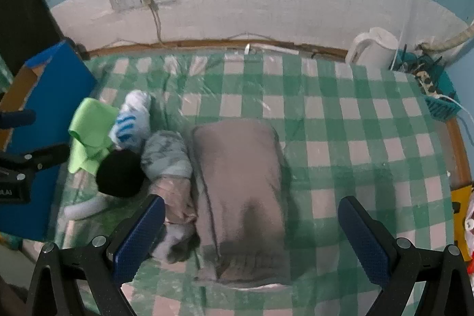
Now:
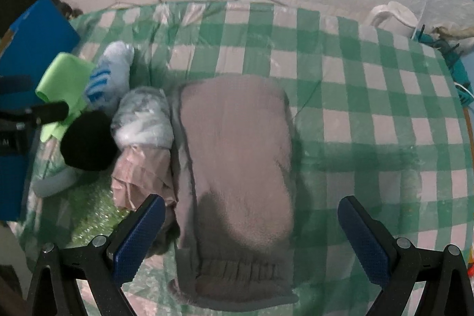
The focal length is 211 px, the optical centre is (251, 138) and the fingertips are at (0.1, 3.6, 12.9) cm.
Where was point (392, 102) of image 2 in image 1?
[365, 128]
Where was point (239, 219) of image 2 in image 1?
[244, 226]
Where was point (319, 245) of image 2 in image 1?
[309, 247]
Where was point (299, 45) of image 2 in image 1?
[285, 89]
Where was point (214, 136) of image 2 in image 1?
[222, 167]
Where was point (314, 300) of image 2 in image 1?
[309, 292]
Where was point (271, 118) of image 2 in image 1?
[265, 150]
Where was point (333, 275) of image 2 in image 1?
[323, 269]
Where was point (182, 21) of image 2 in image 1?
[189, 72]
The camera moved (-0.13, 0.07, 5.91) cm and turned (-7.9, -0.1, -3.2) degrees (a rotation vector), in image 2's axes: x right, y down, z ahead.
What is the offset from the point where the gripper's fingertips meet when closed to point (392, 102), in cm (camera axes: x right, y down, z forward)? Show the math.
Match in image 1: (365, 128)
Lens distortion: too large to triangulate
Estimated depth ≈ 20.8 cm
Right of the camera ≈ 16.8 cm
Down from the camera ≈ -4.3 cm
From the fingertips = (right, down, depth) - fingertips = (16.8, -4.3, 20.8) - (0.1, 3.6, 12.9) = (16.7, -7.9, 7.9) cm
Is that point where the fingertips would close? no
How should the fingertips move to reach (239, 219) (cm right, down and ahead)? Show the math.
Match in image 1: (244, 226)
Lens distortion: too large to triangulate
Estimated depth ≈ 12.9 cm
Right of the camera ≈ -0.8 cm
Down from the camera ≈ 5.2 cm
From the fingertips = (right, down, depth) - fingertips = (-0.8, 5.2, 12.9) - (0.1, 3.6, 12.9) = (-0.9, 1.6, 0.0) cm
Is that point where the fingertips would close? maybe
